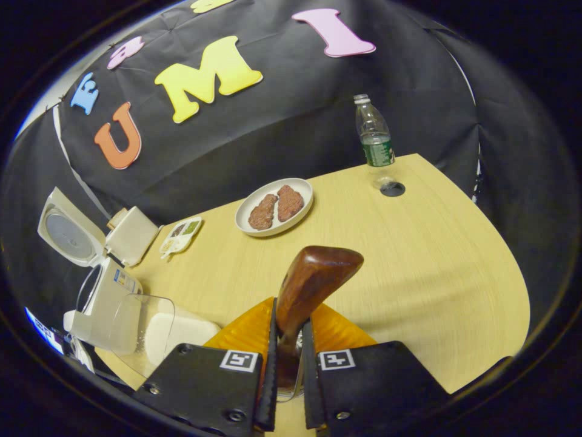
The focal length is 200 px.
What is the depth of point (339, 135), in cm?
53.2
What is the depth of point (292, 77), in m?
0.43
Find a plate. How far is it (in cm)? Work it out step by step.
Pixel: (300, 186)
Endpoints: (237, 226), (312, 189)
Size in pixels = √((312 - 237)² + (226 - 189)²) = 84 px
True size ≈ 20.5 cm
Depth = focal length · true size / size in pixels = 200 · 20.5 / 84 = 48.8 cm
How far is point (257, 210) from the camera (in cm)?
48.7
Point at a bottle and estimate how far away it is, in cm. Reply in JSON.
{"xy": [373, 131], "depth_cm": 29.5}
